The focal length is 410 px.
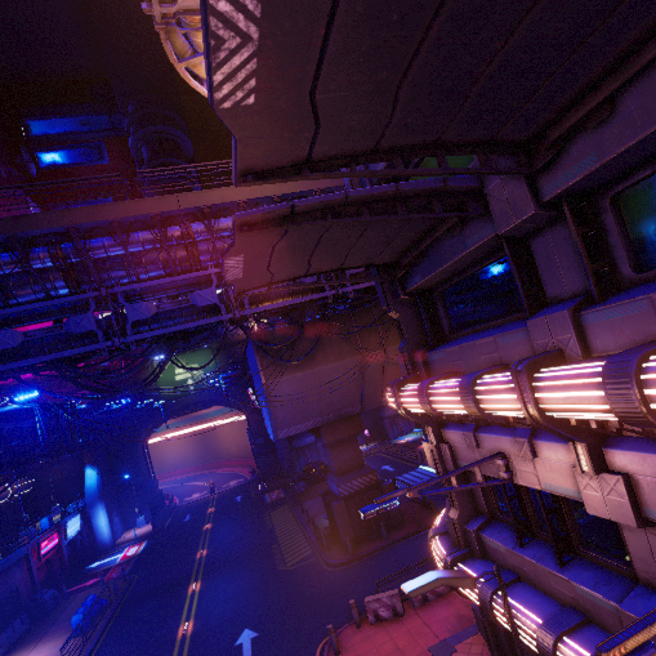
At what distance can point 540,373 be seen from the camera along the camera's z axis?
18.9ft

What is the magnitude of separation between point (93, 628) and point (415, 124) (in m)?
31.4

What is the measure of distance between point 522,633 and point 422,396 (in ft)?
16.1

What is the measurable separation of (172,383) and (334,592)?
120 ft

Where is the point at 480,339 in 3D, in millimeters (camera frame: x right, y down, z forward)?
(3068, 244, 8117)

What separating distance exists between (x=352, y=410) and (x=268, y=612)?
1161 centimetres

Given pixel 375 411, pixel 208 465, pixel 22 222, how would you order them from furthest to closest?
pixel 208 465 > pixel 375 411 > pixel 22 222

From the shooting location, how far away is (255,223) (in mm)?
6093

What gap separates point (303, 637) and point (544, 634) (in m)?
13.8

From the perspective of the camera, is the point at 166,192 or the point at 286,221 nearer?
the point at 286,221

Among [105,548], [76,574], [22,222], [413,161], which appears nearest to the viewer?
[413,161]

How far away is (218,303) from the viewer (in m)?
19.0

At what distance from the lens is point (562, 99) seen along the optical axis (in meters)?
4.81

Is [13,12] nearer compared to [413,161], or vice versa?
[413,161]

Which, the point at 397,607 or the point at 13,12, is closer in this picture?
the point at 397,607

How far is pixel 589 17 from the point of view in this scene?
12.1 feet

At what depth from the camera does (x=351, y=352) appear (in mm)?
23482

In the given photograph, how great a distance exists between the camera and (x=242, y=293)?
951 cm

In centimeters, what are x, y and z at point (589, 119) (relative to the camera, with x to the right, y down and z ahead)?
(316, -251, 491)

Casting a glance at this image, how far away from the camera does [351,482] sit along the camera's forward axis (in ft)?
83.6

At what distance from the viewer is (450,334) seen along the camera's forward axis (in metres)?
10.2

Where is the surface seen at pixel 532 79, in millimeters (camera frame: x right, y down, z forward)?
(2188, -2635, 4386)

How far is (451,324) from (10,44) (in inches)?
3199
